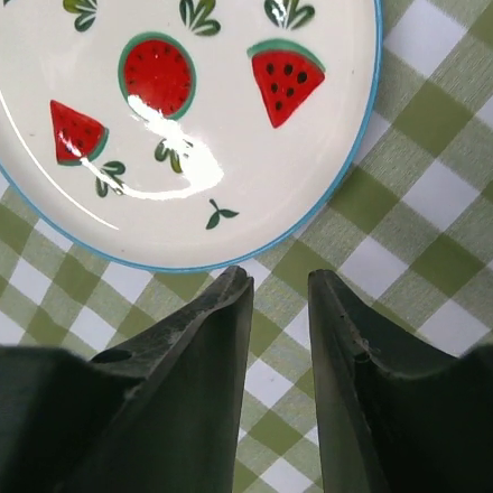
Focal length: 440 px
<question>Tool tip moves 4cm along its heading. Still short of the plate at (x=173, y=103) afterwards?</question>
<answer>yep</answer>
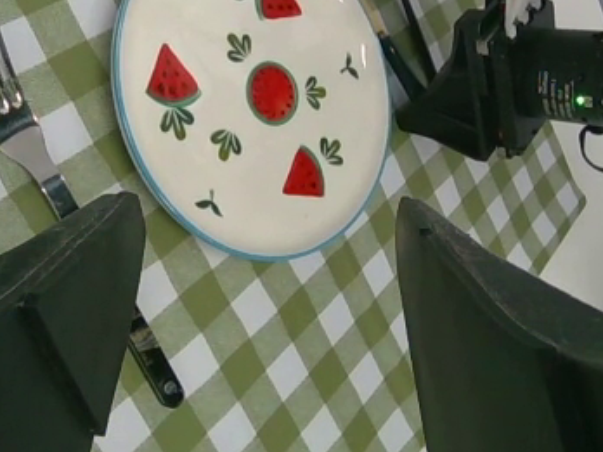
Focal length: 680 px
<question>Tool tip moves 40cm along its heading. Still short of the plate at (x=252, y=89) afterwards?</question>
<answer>nope</answer>
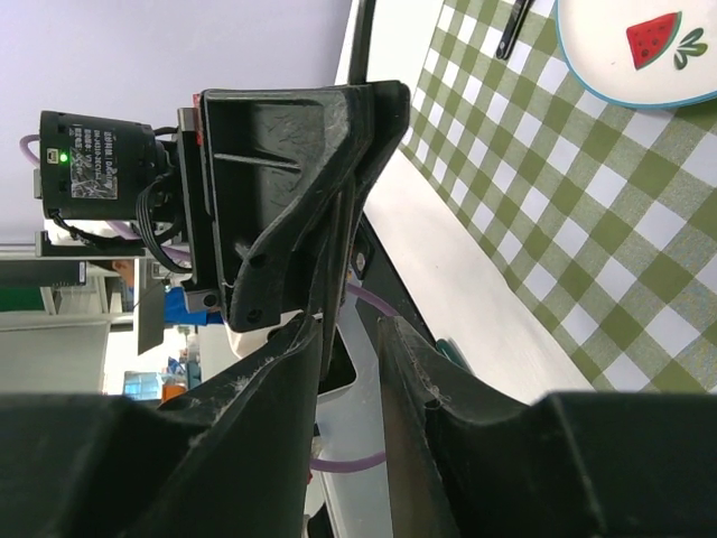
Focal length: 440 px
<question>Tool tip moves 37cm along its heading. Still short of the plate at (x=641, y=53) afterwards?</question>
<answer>nope</answer>
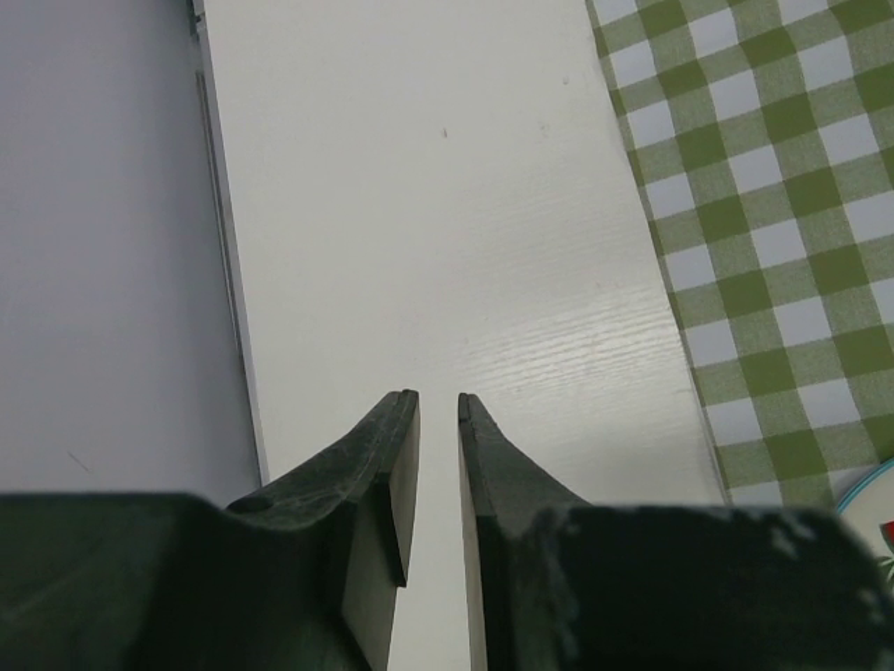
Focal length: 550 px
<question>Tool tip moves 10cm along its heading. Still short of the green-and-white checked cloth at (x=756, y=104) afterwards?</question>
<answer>yep</answer>
